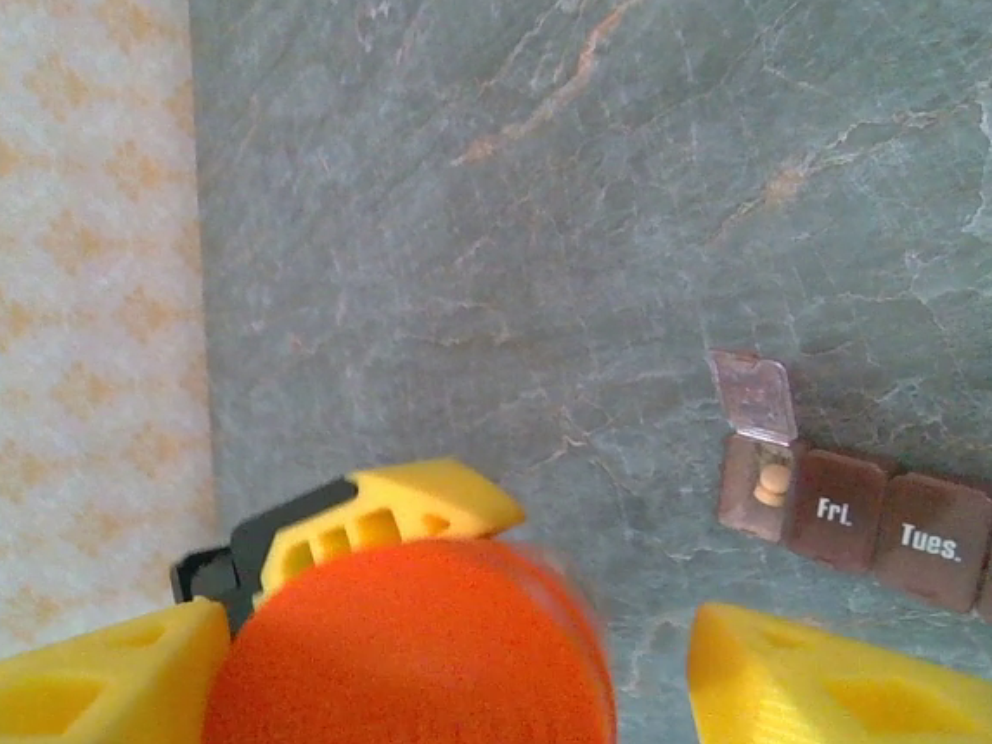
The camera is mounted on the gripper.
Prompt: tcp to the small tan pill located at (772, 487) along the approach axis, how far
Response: 13 centimetres

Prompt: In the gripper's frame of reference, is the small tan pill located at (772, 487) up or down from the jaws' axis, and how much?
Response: down by 7 centimetres

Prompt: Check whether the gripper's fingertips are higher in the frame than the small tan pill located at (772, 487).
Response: no

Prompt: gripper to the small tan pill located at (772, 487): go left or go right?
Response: right

